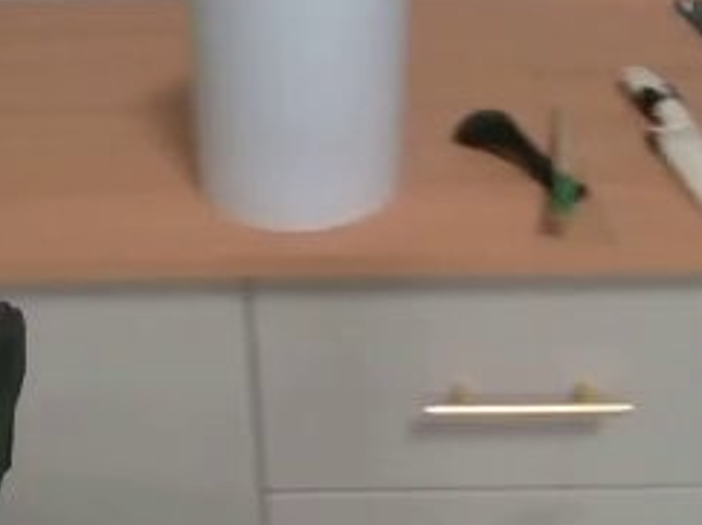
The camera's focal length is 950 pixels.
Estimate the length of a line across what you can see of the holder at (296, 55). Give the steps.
Physical span ≈ 13.3 cm
Endpoints: (195, 55), (407, 55)
Span in the image = 407 − 195 = 212 px
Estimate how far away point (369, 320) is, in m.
0.640
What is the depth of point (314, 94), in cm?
55.8
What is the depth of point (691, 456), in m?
0.725
